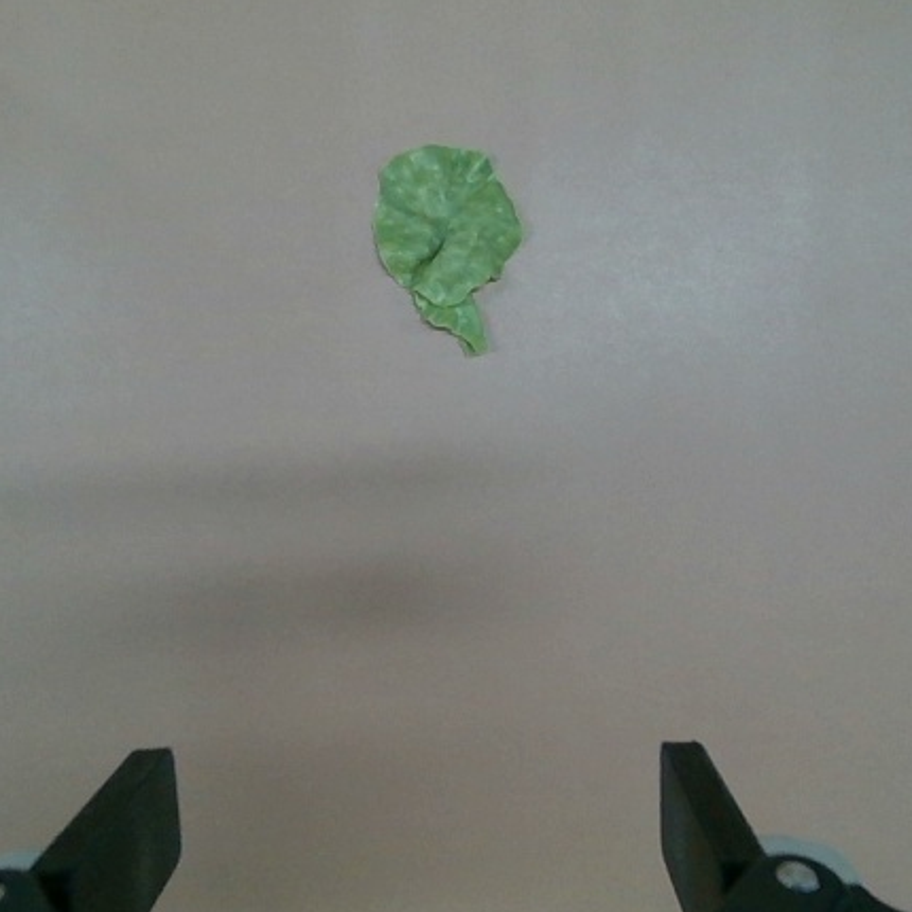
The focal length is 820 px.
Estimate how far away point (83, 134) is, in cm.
59.0
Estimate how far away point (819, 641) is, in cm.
61.2
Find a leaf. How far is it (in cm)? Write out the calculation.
Pixel: (444, 225)
Endpoints: (434, 324), (459, 150)
Span in pixels = √((459 − 434)² + (324 − 150)²) = 176 px
Real span ≈ 12.4 cm
Depth = focal length × real span ÷ span in pixels = 820 × 12.4 ÷ 176 = 57.8 cm
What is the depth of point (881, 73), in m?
0.561
